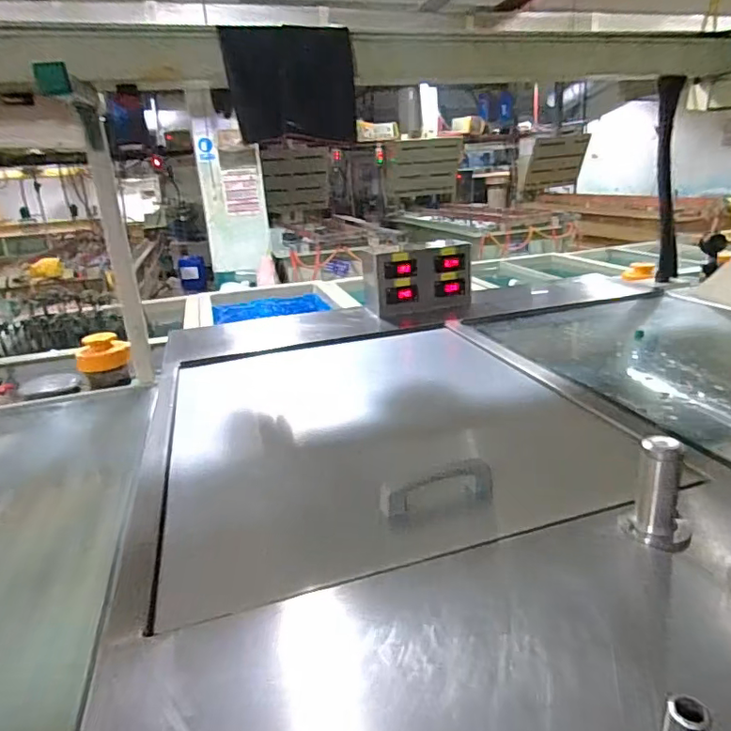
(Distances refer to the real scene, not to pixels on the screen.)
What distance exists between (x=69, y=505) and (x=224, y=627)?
728 millimetres

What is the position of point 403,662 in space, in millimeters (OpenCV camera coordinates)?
(32, 247, 441)

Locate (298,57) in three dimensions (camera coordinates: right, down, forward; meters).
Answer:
(-0.156, -0.717, 1.199)

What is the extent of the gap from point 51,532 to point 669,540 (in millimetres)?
1027

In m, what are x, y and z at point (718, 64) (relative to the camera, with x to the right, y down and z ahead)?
(1.119, -0.956, 1.624)

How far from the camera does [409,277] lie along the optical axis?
153.6 centimetres

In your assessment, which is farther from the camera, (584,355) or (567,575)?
(584,355)

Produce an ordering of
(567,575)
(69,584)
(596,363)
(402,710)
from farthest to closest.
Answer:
(596,363) > (69,584) > (567,575) > (402,710)

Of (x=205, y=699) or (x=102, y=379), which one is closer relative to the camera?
(x=205, y=699)

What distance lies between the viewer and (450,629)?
473 millimetres

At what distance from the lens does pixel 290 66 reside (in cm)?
120.0

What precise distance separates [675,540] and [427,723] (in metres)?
0.348

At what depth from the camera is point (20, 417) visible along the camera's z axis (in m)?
1.217

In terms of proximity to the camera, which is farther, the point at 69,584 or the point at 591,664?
the point at 69,584

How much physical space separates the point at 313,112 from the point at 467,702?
126.8 centimetres

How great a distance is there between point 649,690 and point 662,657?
0.039 meters

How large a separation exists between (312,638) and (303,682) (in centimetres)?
4.8

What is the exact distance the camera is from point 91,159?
3.808 feet

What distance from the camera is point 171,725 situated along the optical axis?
402mm

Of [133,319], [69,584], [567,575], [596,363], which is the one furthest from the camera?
[133,319]

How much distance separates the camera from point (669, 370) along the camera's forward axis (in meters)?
1.023

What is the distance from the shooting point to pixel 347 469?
734mm

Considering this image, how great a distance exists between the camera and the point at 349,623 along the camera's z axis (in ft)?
1.603
